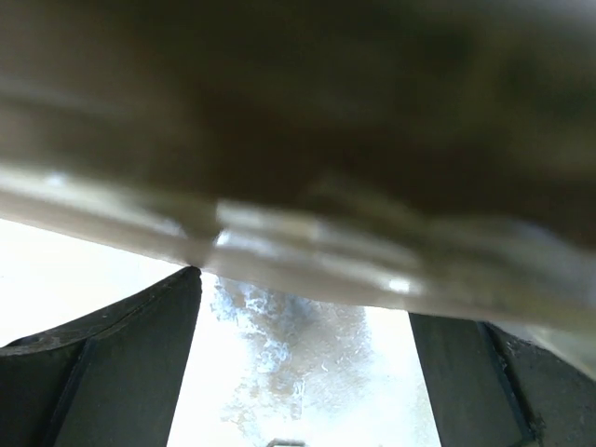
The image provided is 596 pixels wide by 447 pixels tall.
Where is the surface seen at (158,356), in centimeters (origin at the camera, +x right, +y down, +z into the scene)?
(-4.3, 3.7, 10.7)

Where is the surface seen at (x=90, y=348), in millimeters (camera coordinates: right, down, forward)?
(-44, 24, 74)

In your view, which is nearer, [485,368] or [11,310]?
[485,368]

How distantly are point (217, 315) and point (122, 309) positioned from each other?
11.1 cm

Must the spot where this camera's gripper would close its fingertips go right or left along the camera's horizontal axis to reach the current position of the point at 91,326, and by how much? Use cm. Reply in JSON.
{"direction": "left", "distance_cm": 4.9}

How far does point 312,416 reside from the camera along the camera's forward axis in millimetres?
207

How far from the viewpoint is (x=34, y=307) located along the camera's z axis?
7.82 inches

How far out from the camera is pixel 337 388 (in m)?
0.208

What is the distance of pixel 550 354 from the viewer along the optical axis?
0.066 meters

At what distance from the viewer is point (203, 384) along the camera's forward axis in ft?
0.668

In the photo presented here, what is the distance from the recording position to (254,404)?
0.205 meters

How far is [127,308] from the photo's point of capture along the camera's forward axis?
9.7 centimetres

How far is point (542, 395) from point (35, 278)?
23.3cm

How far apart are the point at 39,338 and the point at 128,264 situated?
0.132 metres

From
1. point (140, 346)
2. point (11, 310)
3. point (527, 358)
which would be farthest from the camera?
point (11, 310)

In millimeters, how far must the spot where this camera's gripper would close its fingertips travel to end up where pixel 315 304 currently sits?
63

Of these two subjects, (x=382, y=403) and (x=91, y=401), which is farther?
(x=382, y=403)

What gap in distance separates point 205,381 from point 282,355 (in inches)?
1.79

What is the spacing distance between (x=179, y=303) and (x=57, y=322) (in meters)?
0.124

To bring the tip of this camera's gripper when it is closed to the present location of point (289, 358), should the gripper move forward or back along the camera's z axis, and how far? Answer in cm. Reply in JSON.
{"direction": "forward", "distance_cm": 5.7}

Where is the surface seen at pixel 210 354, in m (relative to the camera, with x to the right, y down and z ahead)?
(-0.053, 0.070, 0.204)

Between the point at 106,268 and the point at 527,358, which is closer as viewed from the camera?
the point at 527,358

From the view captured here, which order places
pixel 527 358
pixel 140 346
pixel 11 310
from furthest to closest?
1. pixel 11 310
2. pixel 140 346
3. pixel 527 358

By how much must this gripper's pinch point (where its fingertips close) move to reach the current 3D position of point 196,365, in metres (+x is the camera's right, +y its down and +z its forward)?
(-0.060, 0.058, 0.054)

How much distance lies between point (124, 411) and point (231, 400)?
0.422 ft

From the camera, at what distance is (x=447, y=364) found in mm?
105

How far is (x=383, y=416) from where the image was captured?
0.210m
